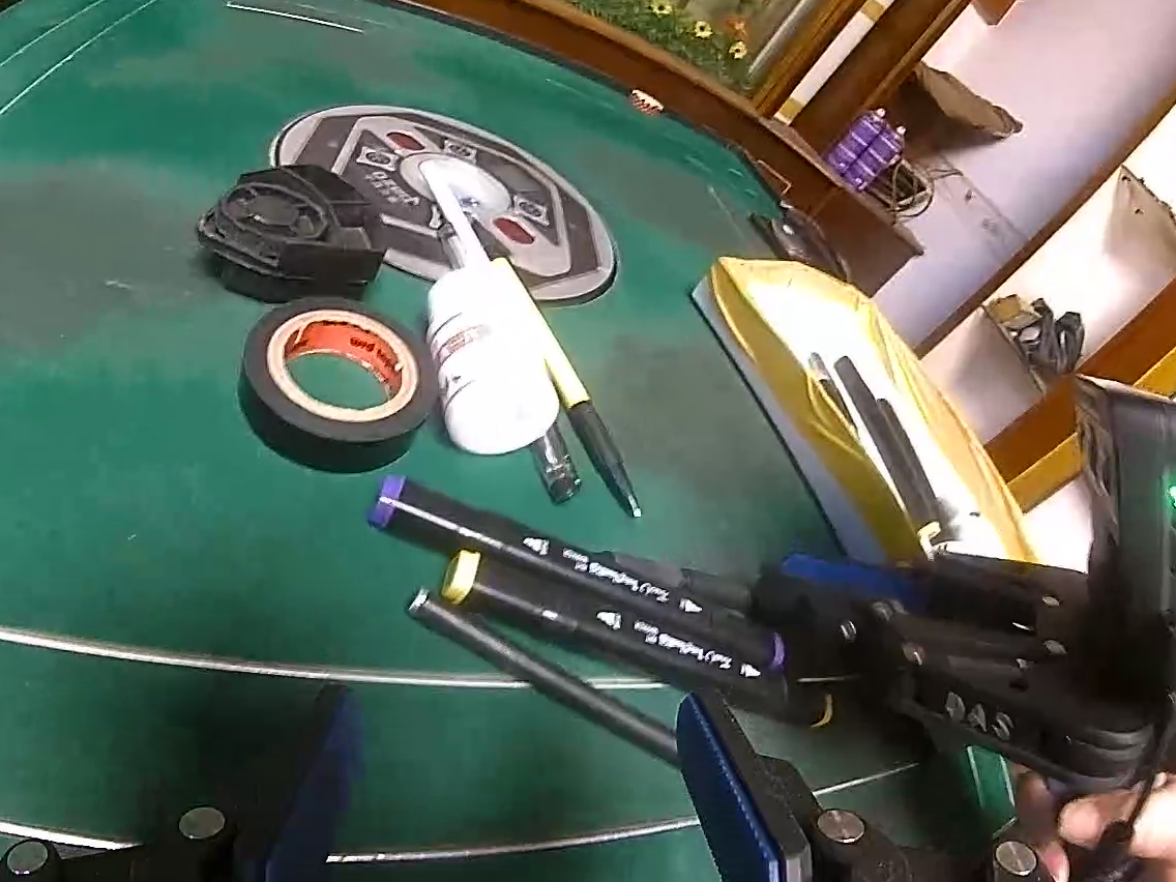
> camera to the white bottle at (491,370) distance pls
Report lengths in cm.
About 18.4 cm.
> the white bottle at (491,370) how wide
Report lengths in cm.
3.1 cm or so.
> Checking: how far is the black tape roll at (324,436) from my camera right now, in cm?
Looks like 16.3 cm.
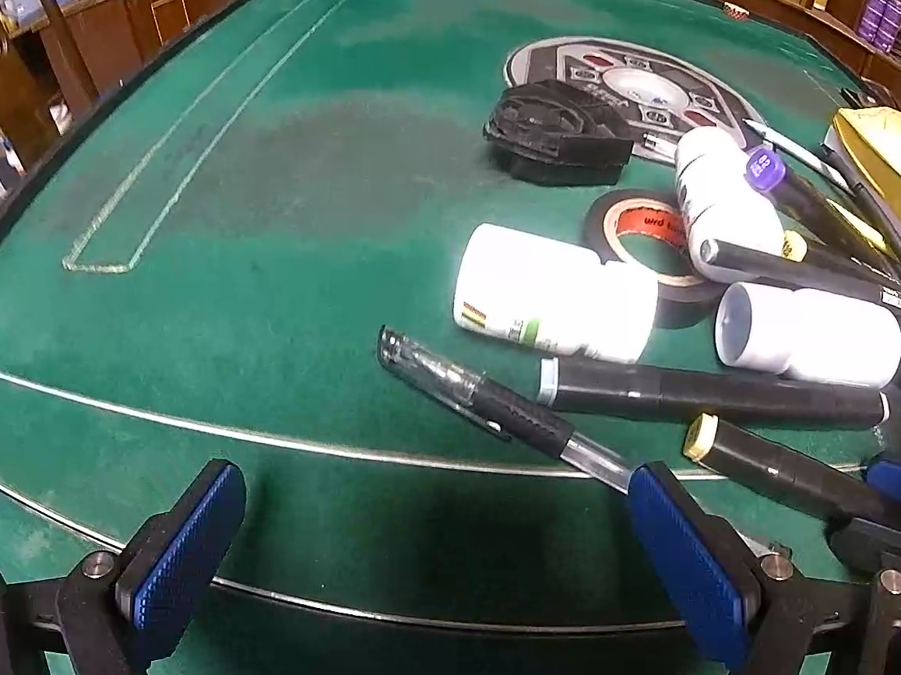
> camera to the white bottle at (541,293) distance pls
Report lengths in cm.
About 12.9 cm.
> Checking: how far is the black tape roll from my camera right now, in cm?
Looks like 14.4 cm.
